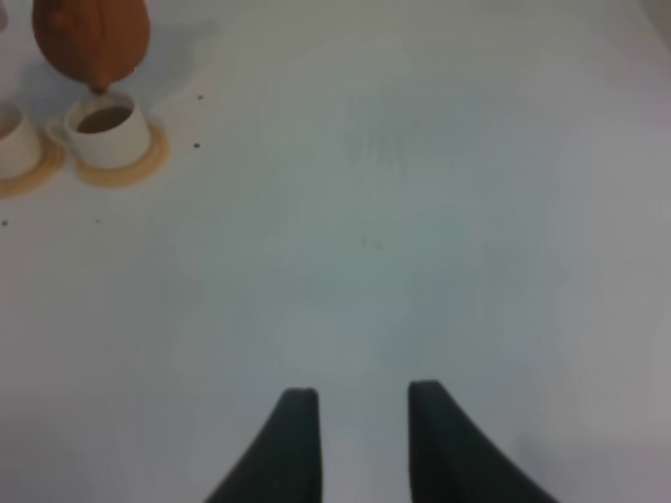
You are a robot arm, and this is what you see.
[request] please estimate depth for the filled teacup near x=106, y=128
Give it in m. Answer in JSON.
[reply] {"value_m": 0.467}
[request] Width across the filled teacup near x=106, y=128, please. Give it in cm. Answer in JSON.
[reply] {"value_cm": 5.5}
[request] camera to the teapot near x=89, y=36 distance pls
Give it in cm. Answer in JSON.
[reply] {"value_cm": 41.2}
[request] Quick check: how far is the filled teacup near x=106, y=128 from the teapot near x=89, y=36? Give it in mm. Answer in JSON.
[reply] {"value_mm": 74}
